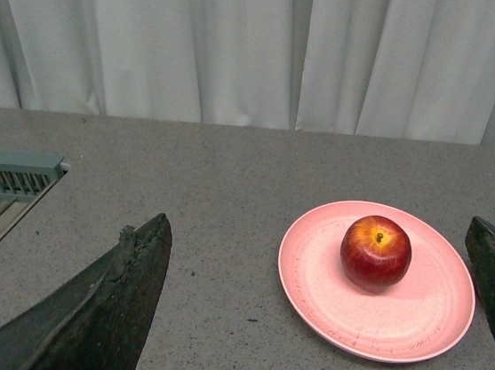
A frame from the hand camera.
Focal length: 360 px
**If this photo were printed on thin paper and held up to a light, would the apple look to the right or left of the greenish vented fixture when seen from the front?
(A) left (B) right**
(B)

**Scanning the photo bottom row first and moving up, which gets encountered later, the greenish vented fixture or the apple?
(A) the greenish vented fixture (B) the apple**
(A)

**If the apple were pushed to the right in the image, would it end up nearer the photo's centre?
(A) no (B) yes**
(A)

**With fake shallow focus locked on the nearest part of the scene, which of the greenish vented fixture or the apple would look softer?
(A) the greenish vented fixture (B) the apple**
(A)

